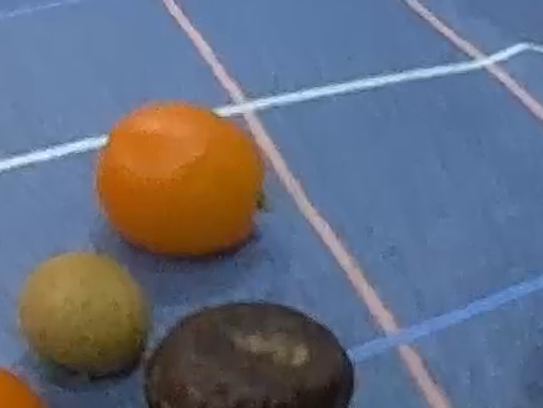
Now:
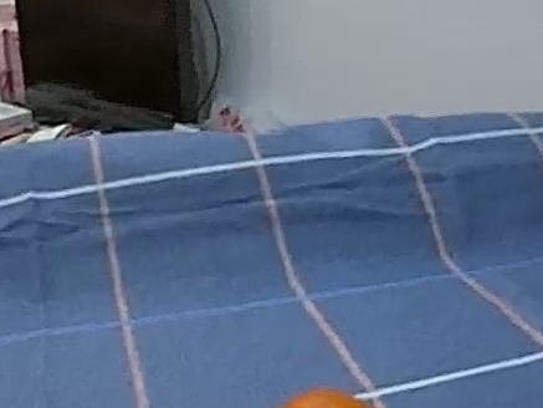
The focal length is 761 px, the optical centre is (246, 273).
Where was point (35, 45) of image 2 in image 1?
out of view
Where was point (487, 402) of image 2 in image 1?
[399, 122]
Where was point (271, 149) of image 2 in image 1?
out of view
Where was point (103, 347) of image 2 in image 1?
out of view
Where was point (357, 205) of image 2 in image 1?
out of view
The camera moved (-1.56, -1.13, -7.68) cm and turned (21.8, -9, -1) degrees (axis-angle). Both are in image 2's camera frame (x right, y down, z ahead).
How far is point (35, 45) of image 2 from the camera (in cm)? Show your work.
Same point in image 1: out of view, so can't triangulate
Depth ≈ 205.4 cm
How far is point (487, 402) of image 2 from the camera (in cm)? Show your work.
Same point in image 1: (399, 122)
Lens distortion: too large to triangulate
Depth ≈ 29.0 cm
